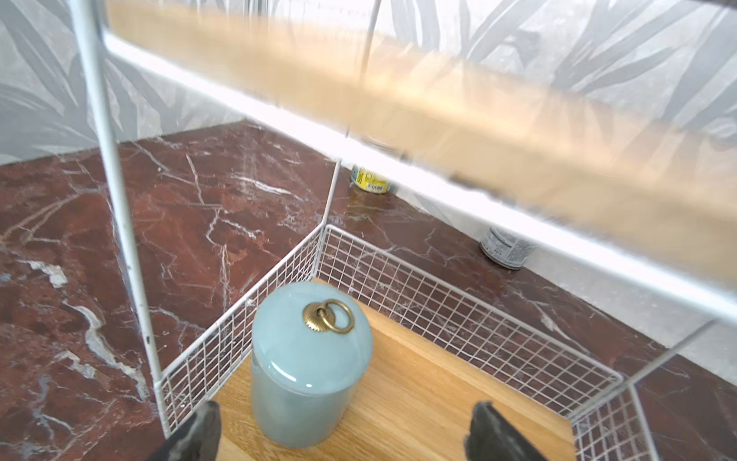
1. Looking at this photo, what's the depth of the point at <61, 301>? Reply in plain English.
24.9 cm.
2. From the camera's point of view, which is nearer: the point at <652, 337> or the point at <391, 460>? Reply in plain English.
The point at <391, 460> sits closer.
3. depth check: the point at <223, 220> vs the point at <44, 435>, which is farther
Reply in plain English.
The point at <223, 220> is further.
4. Which one is closer up, the point at <323, 421> or the point at <364, 213>? Reply in plain English.
the point at <323, 421>
5. Between the point at <61, 301> and the point at <323, 421>, how far is it? Reply in plain English.
The distance is about 26.3 cm.
6. Estimate the true distance between the point at <223, 220> and the point at <652, 337>. Reply in plain English.
67.3 cm or so.
